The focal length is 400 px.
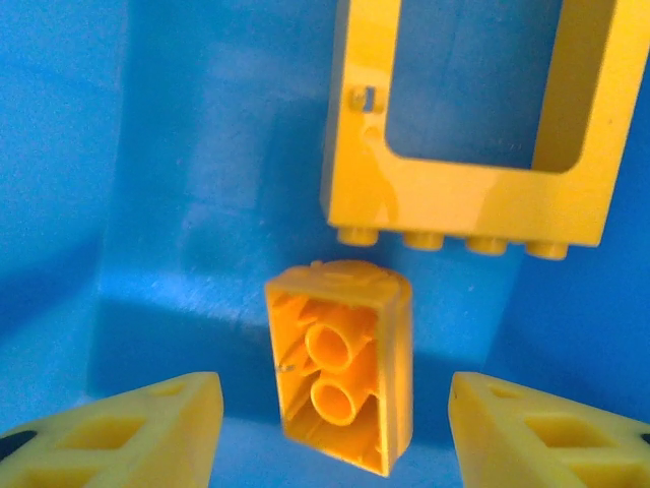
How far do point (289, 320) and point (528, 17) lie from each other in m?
0.103

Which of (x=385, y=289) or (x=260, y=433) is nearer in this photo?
(x=385, y=289)

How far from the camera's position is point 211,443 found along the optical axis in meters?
0.087

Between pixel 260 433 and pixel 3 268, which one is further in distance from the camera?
pixel 260 433

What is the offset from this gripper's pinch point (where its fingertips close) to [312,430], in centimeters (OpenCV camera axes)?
(-0.6, 1.6, 1.6)

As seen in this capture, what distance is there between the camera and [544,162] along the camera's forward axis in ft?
0.343

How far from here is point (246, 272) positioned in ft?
0.393

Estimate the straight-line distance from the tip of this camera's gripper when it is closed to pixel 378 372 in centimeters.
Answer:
1.1

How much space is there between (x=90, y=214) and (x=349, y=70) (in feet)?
0.254

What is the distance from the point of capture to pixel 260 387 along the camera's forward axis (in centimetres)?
13.0

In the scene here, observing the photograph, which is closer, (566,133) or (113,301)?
(566,133)

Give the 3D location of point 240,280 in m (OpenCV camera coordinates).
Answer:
(-0.027, 0.011, 0.120)

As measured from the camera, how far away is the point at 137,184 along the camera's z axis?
0.356 feet

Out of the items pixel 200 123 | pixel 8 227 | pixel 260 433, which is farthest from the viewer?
pixel 260 433

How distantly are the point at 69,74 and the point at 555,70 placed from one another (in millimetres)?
119

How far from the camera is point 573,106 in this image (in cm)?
9.2

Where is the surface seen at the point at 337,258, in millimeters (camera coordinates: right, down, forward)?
(2, 4, 120)

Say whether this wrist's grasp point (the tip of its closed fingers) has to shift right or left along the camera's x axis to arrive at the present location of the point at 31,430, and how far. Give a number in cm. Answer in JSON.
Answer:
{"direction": "left", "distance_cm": 5.0}

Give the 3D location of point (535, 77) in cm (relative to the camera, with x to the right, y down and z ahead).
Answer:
(5.7, -4.6, 11.0)

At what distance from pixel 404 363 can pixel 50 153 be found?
9.9 centimetres

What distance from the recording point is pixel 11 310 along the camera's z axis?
0.086 metres

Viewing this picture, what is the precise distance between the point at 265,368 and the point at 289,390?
2.4 centimetres

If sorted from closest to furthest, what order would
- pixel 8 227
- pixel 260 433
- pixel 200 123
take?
pixel 8 227 < pixel 200 123 < pixel 260 433

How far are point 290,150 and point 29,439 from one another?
0.084m

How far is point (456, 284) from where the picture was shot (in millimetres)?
124

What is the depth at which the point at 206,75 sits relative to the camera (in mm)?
104

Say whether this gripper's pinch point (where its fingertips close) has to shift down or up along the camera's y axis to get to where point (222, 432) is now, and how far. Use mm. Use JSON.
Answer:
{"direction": "down", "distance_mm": 29}
